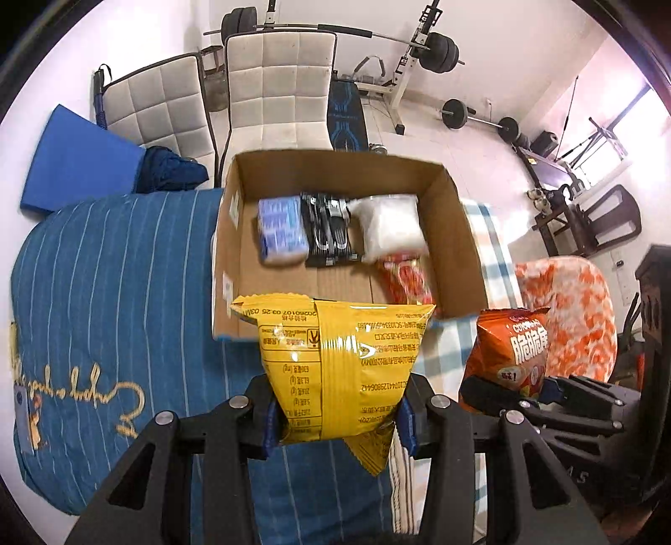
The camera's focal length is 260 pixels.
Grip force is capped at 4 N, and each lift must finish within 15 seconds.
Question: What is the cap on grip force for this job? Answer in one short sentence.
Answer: The grip force is capped at 4 N.

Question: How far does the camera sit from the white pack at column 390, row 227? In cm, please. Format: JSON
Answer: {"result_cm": 36.3}

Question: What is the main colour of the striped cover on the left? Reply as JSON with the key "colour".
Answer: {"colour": "blue"}

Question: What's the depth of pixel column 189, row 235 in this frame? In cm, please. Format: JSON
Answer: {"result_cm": 36.7}

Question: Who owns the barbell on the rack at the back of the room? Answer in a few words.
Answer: Can't tell from the photo.

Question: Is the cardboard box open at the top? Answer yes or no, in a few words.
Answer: Yes, it's open.

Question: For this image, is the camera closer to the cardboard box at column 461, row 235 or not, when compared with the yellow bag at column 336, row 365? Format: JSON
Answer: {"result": false}

